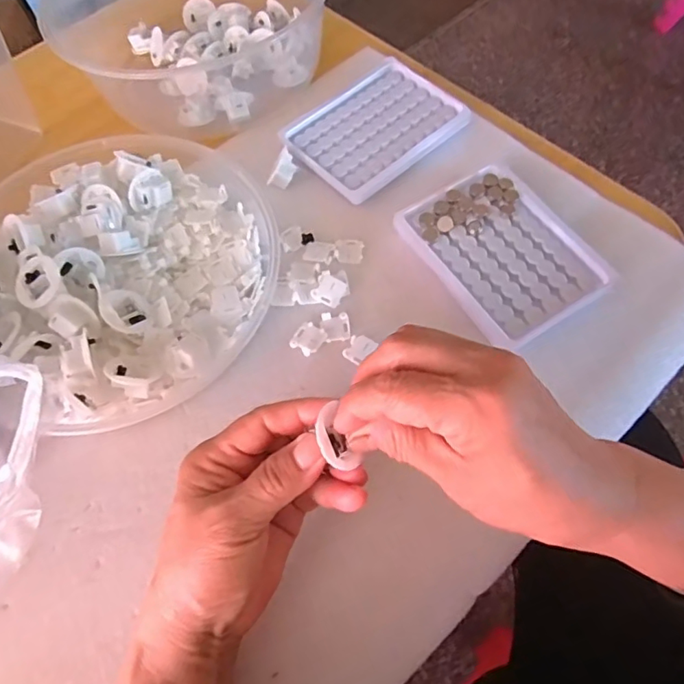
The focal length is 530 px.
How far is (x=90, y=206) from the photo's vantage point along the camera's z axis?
1.197 ft

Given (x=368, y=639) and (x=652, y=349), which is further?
(x=652, y=349)

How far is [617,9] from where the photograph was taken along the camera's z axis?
1691 mm

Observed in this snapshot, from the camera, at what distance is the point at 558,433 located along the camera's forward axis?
21.0 cm

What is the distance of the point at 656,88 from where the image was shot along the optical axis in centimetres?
149.0

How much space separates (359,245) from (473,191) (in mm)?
92

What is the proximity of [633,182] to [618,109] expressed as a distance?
0.299 m

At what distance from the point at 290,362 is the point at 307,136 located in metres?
0.197

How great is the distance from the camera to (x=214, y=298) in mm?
354

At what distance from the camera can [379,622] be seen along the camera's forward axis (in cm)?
29.4

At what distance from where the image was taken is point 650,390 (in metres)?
0.341

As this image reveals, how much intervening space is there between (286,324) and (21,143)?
31.1 centimetres

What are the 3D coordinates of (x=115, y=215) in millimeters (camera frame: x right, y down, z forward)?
(-158, -88, 368)

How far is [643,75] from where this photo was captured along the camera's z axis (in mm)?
1517

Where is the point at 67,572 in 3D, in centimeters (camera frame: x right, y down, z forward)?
(-15.7, 13.2, 30.3)

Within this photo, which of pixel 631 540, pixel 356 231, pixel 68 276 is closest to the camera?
pixel 631 540

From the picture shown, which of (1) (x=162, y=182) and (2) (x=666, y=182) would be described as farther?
(2) (x=666, y=182)

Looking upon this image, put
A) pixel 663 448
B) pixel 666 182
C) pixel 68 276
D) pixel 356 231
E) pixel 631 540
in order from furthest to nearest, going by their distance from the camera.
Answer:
pixel 666 182 > pixel 663 448 > pixel 356 231 > pixel 68 276 > pixel 631 540

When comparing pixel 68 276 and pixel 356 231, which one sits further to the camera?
pixel 356 231

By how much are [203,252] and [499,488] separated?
0.256m

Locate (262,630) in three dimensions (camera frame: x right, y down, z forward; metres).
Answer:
(-0.043, 0.158, 0.288)

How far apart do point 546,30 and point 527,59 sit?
17.7cm

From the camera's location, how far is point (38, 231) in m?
0.363
